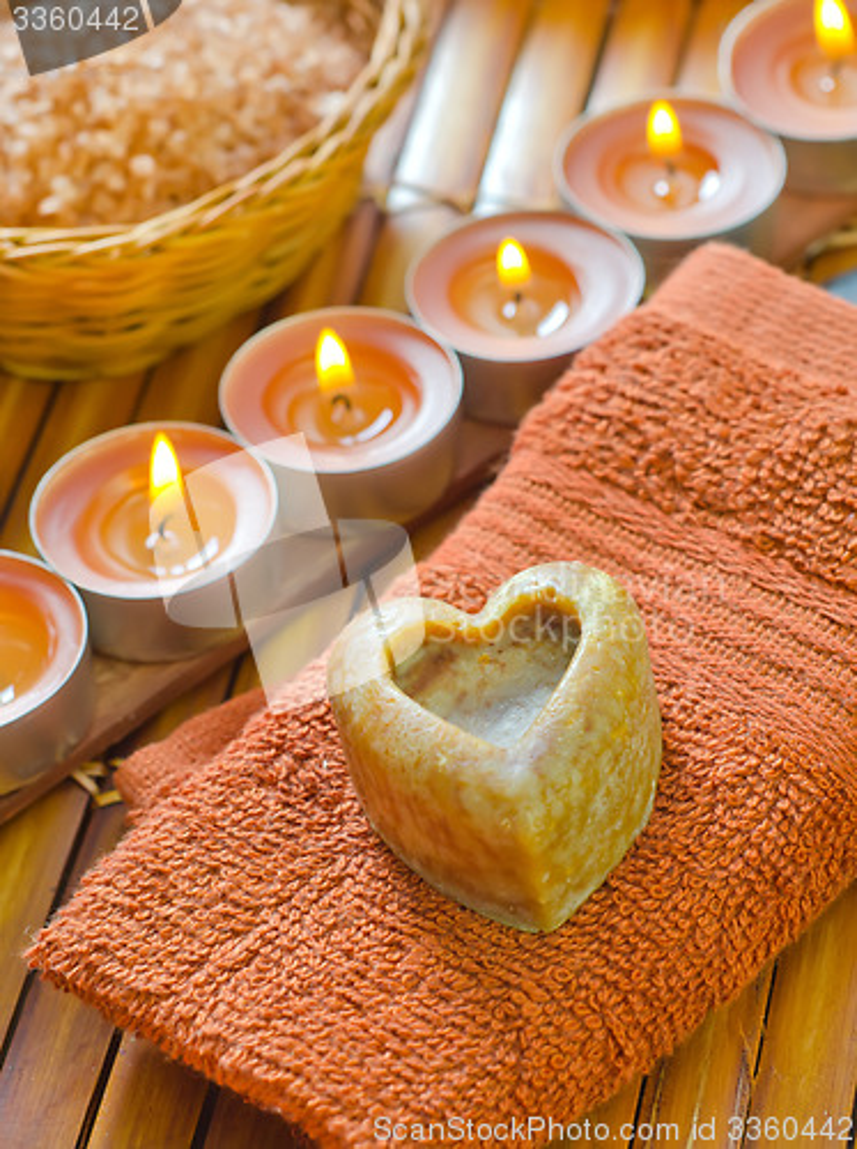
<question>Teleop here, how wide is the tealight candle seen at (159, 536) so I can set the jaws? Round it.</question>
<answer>approx. 0.04 meters</answer>
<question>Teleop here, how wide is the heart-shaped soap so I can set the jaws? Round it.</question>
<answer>approx. 0.04 meters</answer>
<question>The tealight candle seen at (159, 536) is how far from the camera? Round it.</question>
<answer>approx. 0.37 meters</answer>
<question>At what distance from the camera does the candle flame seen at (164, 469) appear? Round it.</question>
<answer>approx. 0.37 meters</answer>
